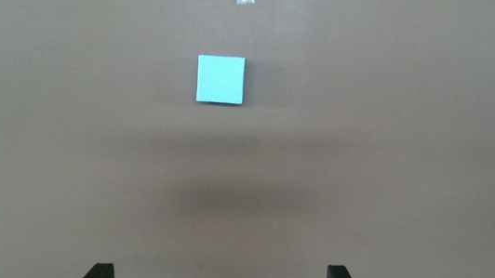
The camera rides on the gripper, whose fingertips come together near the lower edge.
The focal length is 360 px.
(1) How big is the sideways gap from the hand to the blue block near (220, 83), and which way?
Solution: Left: 2.3 centimetres.
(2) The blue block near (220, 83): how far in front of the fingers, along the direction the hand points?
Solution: 32.4 centimetres.
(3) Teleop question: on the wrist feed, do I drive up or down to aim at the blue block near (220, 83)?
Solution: Up.
